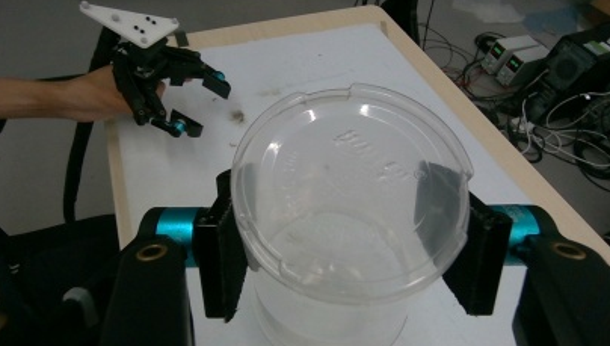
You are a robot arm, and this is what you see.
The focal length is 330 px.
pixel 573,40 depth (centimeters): 122.5
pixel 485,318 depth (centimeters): 35.8
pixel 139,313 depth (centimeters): 5.3
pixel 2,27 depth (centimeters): 142.7
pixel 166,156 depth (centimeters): 44.0
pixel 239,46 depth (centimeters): 58.4
